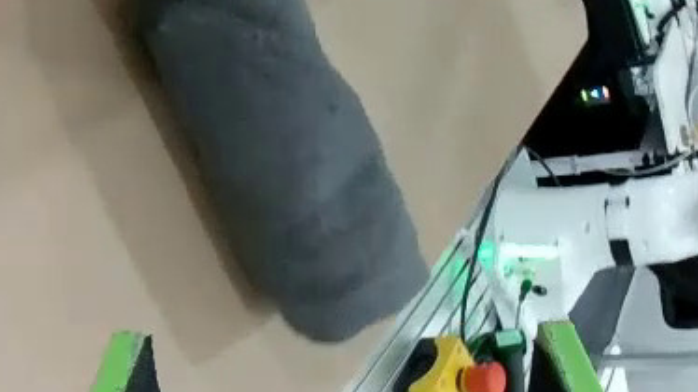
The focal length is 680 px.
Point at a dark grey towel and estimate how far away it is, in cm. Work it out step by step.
Location: (305, 193)
Opposite edges: (202, 169), (357, 99)
Size in pixels = √((357 - 202)² + (169 - 99)²) = 170 px
Real size ≈ 8.4 cm
Distance from the camera = focal length · real size / size in pixels = 680 · 8.4 / 170 = 33.6 cm
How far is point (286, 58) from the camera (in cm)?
31.0
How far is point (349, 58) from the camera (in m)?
0.470
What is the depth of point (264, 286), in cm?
34.7
